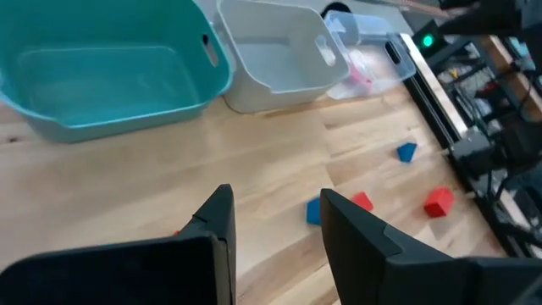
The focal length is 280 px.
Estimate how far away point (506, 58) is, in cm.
131.6
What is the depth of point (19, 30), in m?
0.269
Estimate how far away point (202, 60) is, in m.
0.347
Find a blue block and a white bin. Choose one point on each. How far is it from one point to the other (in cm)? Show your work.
Blue block: pixel (313, 206), depth: about 37.9 cm
White bin: pixel (275, 36), depth: about 46.4 cm
Offset across the image: about 27.6 cm
Depth offset = 46.4 - 37.9 = 8.5 cm
Straight-line distance = sqrt(offset across the image^2 + depth offset^2) = sqrt(27.6^2 + 8.5^2) = 28.9 cm
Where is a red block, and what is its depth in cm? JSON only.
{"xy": [439, 202], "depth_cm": 49.9}
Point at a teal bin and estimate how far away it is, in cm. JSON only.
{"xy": [115, 64], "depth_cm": 32.9}
